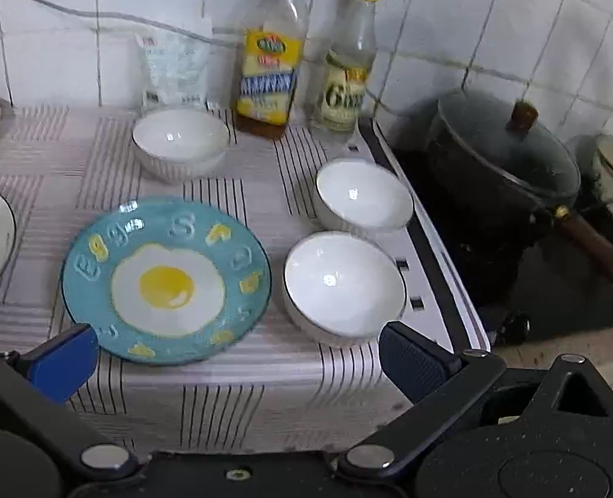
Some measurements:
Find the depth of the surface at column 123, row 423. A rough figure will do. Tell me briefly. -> The surface at column 123, row 423 has a depth from the camera of 39 cm.
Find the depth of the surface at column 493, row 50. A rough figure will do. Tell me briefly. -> The surface at column 493, row 50 has a depth from the camera of 69 cm.
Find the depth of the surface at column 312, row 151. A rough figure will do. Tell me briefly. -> The surface at column 312, row 151 has a depth from the camera of 65 cm.
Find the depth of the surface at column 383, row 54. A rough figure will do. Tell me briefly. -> The surface at column 383, row 54 has a depth from the camera of 65 cm.
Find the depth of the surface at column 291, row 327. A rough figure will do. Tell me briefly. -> The surface at column 291, row 327 has a depth from the camera of 43 cm.
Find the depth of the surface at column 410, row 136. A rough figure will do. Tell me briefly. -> The surface at column 410, row 136 has a depth from the camera of 79 cm.
